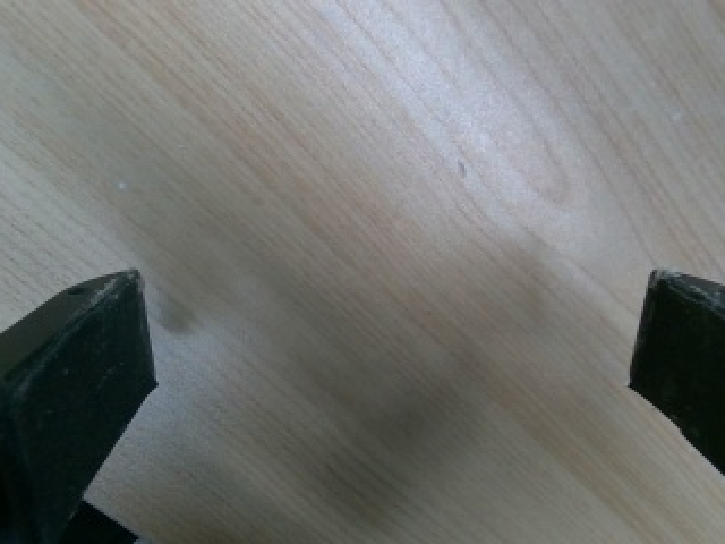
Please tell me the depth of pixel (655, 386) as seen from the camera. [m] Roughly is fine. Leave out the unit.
0.08
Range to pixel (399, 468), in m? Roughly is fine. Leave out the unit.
0.12
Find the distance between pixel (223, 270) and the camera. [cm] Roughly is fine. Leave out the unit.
10
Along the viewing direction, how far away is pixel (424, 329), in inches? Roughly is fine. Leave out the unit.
4
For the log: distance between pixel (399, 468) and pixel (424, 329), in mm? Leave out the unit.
34
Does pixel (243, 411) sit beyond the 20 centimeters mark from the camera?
No
